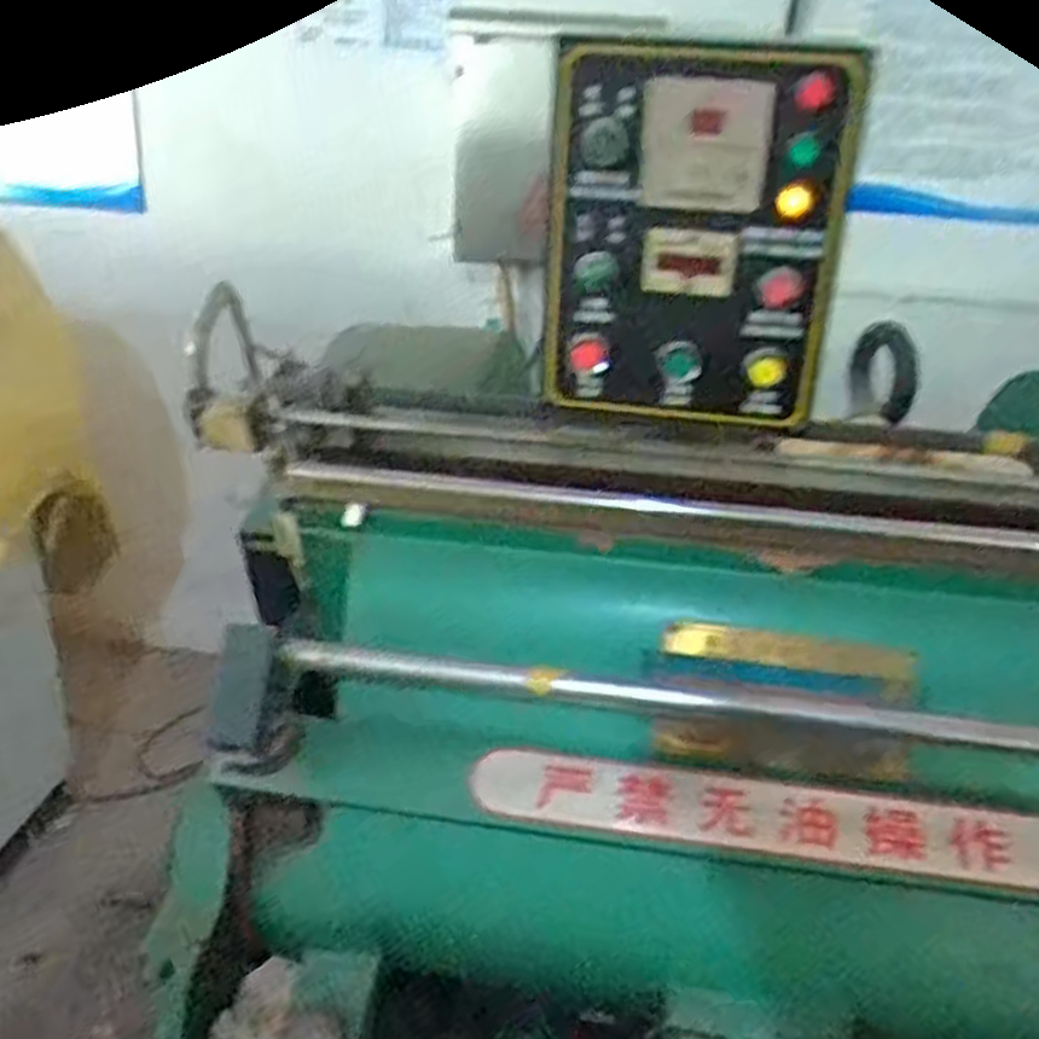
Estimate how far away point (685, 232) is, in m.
0.62
